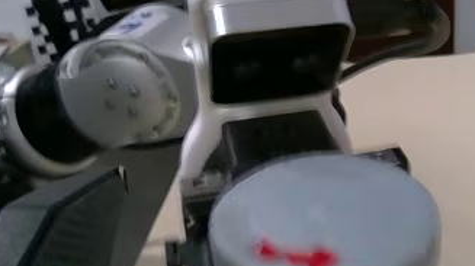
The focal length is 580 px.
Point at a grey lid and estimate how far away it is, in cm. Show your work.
Position in the image: (352, 215)
Opposite edges: (209, 235), (439, 235)
Size in the image = 439 - 209 = 230 px
Physical size ≈ 4.2 cm
Distance from the camera = focal length × physical size / size in the image = 580 × 4.2 / 230 = 10.6 cm
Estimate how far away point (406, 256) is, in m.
0.093
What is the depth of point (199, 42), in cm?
15.9
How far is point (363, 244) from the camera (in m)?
0.095
